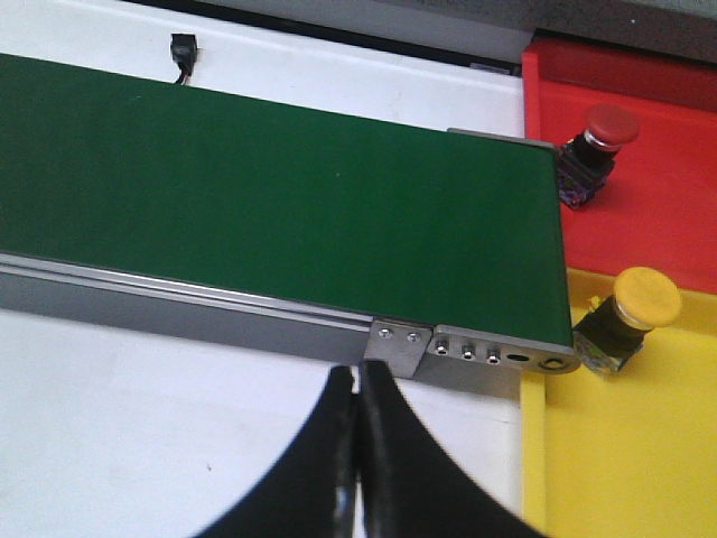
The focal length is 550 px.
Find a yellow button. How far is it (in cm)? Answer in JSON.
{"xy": [645, 294], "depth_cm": 30.9}
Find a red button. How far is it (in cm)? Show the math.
Location: (613, 123)
Edges: (588, 124), (638, 124)
Apparent size = 638 - 588 = 50 px
Actual size ≈ 3.5 cm
Depth = focal length × actual size / apparent size = 550 × 3.5 / 50 = 38.5 cm
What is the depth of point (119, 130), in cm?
34.7
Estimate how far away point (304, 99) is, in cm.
48.3
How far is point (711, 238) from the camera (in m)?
0.437
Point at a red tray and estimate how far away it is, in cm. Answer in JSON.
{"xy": [653, 215], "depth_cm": 44.5}
